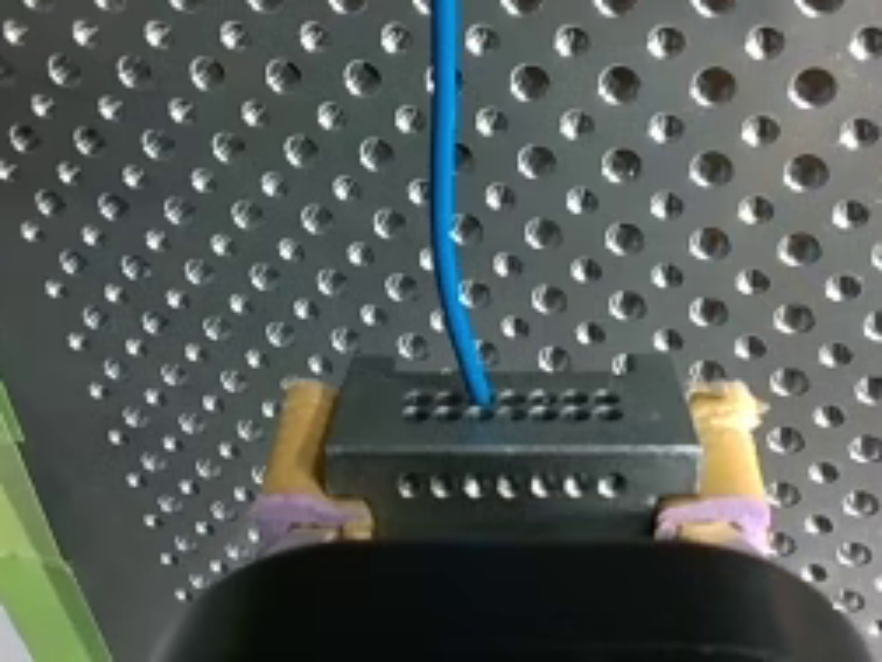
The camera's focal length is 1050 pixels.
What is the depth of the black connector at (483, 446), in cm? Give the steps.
Real size: about 4.1 cm
Endpoints: (323, 446), (698, 446)
Size in the image = 698 - 323 = 375 px
Depth = focal length * real size / size in the image = 1050 * 4.1 / 375 = 11.5 cm
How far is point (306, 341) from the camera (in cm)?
29.8
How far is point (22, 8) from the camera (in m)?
0.257
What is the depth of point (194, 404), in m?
0.327
